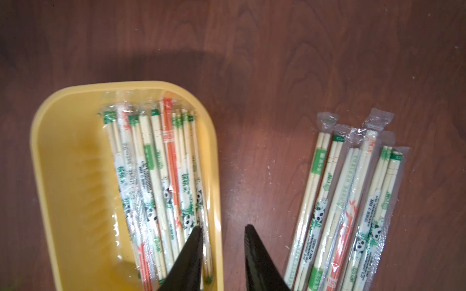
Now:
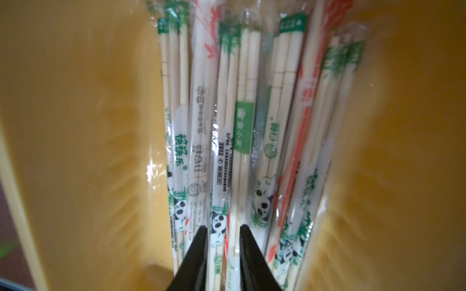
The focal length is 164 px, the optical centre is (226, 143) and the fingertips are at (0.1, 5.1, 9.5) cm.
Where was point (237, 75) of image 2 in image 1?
[141, 134]
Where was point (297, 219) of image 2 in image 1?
[185, 199]
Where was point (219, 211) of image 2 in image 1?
[149, 205]
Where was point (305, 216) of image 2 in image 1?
[190, 197]
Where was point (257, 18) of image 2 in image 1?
[146, 109]
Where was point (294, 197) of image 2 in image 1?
[179, 187]
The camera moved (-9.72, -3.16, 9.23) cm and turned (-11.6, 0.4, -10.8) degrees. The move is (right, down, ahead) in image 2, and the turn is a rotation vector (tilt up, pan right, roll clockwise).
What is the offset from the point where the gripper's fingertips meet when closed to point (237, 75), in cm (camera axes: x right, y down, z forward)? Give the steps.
Same point in image 1: (141, 134)
Lens distortion: small
Corrected for the turn = (141, 134) rotated by (11.6, -0.4, 10.8) degrees = (142, 83)
Shift in x = 142 − 237 = -95 px
Pixels from centre = 142 − 226 = -84 px
Depth = (focal length × move right − pixels from centre × move ahead) / shift = (164 × (-9.72) − (-84) × 9.23) / (-95) = (-1594.08 − (-775.32)) / (-95) = -818.76 / (-95) = 8.6 cm
Right of the camera ≈ 0.5 cm
Down from the camera ≈ -3.4 cm
From the fingertips = (right, down, depth) − fingertips = (0.5, -3.4, 8.6) − (0.1, 5.1, 9.5) = (0.4, -8.5, -0.9) cm
Would the fingertips close on that exact spot? no
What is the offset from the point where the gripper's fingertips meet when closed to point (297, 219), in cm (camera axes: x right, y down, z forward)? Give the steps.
Same point in image 1: (185, 199)
Lens distortion: small
Corrected for the turn = (185, 199) rotated by (11.6, -0.4, 10.8) degrees = (179, 156)
Shift in x = 179 − 297 = -118 px
Pixels from centre = 179 − 226 = -47 px
Depth = (focal length × move right − pixels from centre × move ahead) / shift = (164 × (-9.72) − (-47) × 9.23) / (-118) = (-1594.08 − (-433.81)) / (-118) = -1160.27 / (-118) = 9.8 cm
Right of the camera ≈ 4.3 cm
Down from the camera ≈ 4.3 cm
From the fingertips = (right, down, depth) − fingertips = (4.3, 4.3, 9.8) − (0.1, 5.1, 9.5) = (4.2, -0.8, 0.3) cm
Would the fingertips close on that exact spot? maybe
